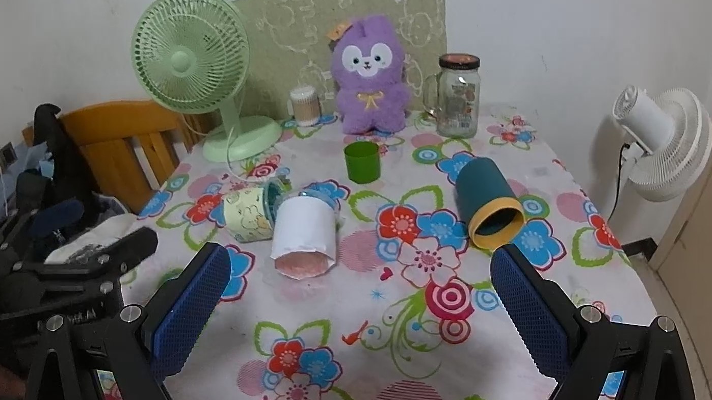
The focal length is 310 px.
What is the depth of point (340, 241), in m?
0.363
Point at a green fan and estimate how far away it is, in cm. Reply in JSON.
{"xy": [190, 43], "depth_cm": 40.6}
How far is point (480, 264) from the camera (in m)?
0.306
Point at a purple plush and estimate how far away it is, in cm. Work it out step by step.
Position in the image: (369, 55)
Edges: (335, 80), (402, 71)
Size in pixels = √((402 - 335)² + (80 - 71)²) = 68 px
Real size ≈ 12.5 cm
Depth = focal length · real size / size in pixels = 310 · 12.5 / 68 = 57.0 cm
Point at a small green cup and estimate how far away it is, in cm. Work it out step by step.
Position in the image: (361, 154)
Edges: (346, 163), (379, 160)
Size in pixels = √((379 - 346)² + (163 - 160)²) = 33 px
Real size ≈ 4.8 cm
Depth = focal length · real size / size in pixels = 310 · 4.8 / 33 = 45.1 cm
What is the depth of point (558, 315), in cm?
6.3
